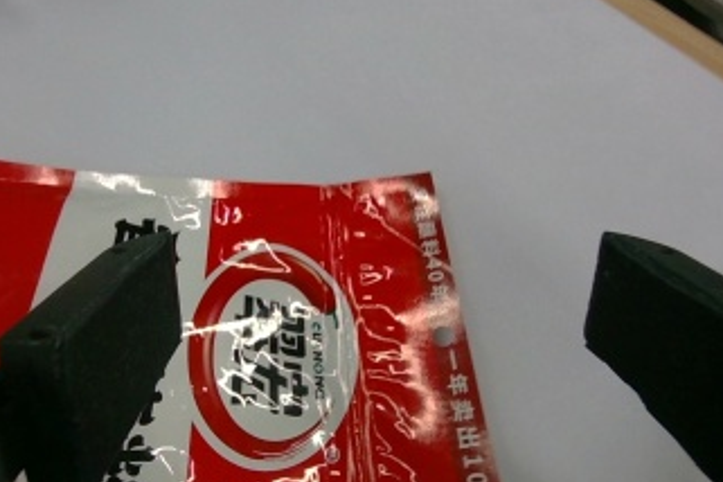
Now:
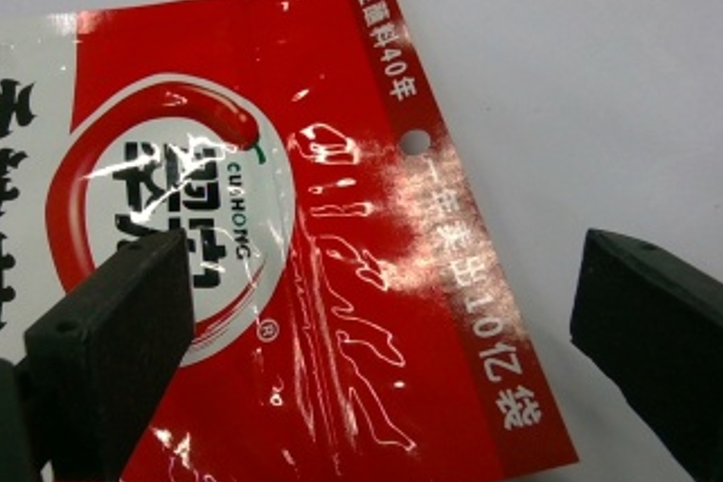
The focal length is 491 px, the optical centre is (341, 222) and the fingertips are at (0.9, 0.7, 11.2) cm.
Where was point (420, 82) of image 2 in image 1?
[451, 290]
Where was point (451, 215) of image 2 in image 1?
[461, 394]
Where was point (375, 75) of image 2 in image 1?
[421, 278]
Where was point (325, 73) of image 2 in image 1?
[387, 266]
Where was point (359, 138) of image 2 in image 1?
[406, 324]
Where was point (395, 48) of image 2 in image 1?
[437, 260]
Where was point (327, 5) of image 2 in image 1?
[394, 213]
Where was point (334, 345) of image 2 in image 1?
[376, 474]
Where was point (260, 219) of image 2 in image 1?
[332, 371]
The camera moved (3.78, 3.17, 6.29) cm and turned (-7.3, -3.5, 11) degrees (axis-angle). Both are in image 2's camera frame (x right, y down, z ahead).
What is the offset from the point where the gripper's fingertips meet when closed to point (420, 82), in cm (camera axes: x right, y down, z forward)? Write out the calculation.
Same point in image 1: (451, 290)
Lens distortion: small
Without the rotation = (451, 290) rotated by (7.3, 3.5, -11) degrees = (487, 203)
Disparity in y = 203 − 82 = 121 px
Pixels from centre = 203 − 222 = -19 px
Depth = (focal length × move down − pixels from centre × move ahead) / disparity = (491 × 3.17 − (-19) × 6.29) / 121 = (1556.47 − (-119.51)) / 121 = 1675.98 / 121 = 13.9 cm
Right of the camera = (x − centre x) × depth / focal length = (420 − 341) × 13.9 / 491 = 2.2 cm
Down from the camera = (y − centre y) × depth / focal length = (82 − 222) × 13.9 / 491 = -4.0 cm
From the fingertips = (right, down, depth) − fingertips = (2.2, -4.0, 13.9) − (0.9, 0.7, 11.2) = (1.3, -4.7, 2.7) cm
Would the fingertips close on that exact spot? no
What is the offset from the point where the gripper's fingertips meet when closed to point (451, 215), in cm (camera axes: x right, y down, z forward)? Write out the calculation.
Same point in image 1: (461, 394)
Lens distortion: small
Without the rotation = (461, 394) rotated by (7.3, 3.5, -11) degrees = (513, 301)
Disparity in y = 301 − 215 = 86 px
Pixels from centre = 301 − 222 = 79 px
Depth = (focal length × move down − pixels from centre × move ahead) / disparity = (491 × 3.17 − 79 × 6.29) / 86 = (1556.47 − 496.91) / 86 = 1059.56 / 86 = 12.3 cm
Right of the camera = (x − centre x) × depth / focal length = (451 − 341) × 12.3 / 491 = 2.8 cm
Down from the camera = (y − centre y) × depth / focal length = (215 − 222) × 12.3 / 491 = -0.2 cm
From the fingertips = (right, down, depth) − fingertips = (2.8, -0.2, 12.3) − (0.9, 0.7, 11.2) = (1.9, -0.9, 1.1) cm
Would the fingertips close on that exact spot? maybe
